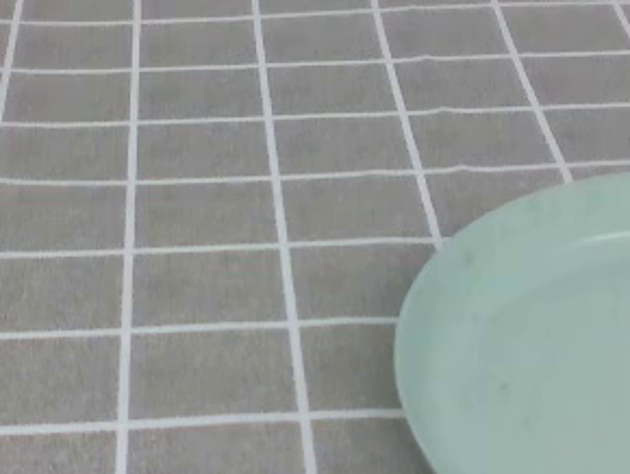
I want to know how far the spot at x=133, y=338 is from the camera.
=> 38.4 centimeters
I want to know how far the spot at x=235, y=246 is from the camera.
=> 42.4 centimeters
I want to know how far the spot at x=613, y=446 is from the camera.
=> 35.3 centimeters
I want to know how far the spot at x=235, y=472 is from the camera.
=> 34.0 centimeters
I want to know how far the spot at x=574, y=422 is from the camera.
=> 36.1 centimeters
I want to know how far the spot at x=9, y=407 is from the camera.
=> 35.8 centimeters
